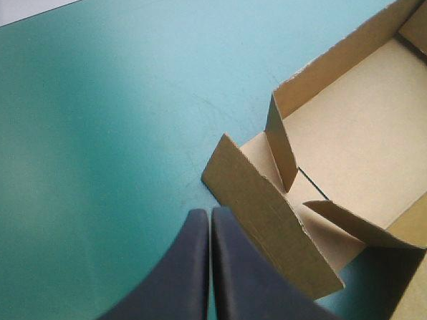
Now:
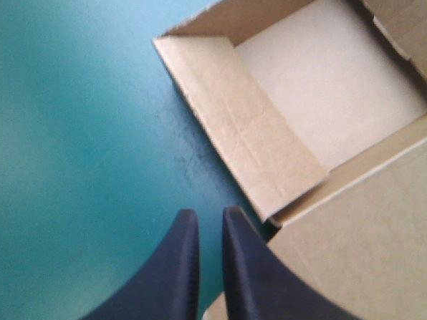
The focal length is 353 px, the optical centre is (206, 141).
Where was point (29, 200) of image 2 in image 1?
[125, 211]
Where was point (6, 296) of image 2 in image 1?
[93, 299]
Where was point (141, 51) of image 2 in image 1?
[235, 95]
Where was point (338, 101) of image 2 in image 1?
[412, 154]
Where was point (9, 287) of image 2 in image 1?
[98, 291]
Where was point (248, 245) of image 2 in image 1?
on the gripper
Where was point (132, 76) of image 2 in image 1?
[225, 114]
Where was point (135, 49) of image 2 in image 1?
[230, 93]
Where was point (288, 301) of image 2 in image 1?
on the gripper
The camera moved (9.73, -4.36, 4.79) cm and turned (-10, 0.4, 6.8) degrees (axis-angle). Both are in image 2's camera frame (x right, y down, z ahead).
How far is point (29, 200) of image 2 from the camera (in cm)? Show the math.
Same point in image 1: (125, 211)
Lens distortion: small
Without the rotation = (125, 211) rotated by (10, -0.4, -6.8) degrees = (129, 158)
Disparity in x = 129 - 29 = 100 px
Pixels from centre = 129 - 206 = -77 px
Depth = (focal length * move right - pixels from centre * move ahead) / disparity = (353 * 9.73 - (-77) * 4.79) / 100 = (3434.69 - (-368.83)) / 100 = 3803.52 / 100 = 38.0 cm
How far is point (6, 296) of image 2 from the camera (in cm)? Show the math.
Same point in image 1: (93, 299)
Lens distortion: small
Without the rotation = (93, 299) rotated by (10, -0.4, -6.8) degrees = (112, 241)
Disparity in x = 112 - 6 = 106 px
Pixels from centre = 112 - 206 = -94 px
Depth = (focal length * move right - pixels from centre * move ahead) / disparity = (353 * 9.73 - (-94) * 4.79) / 106 = (3434.69 - (-450.26)) / 106 = 3884.95 / 106 = 36.7 cm
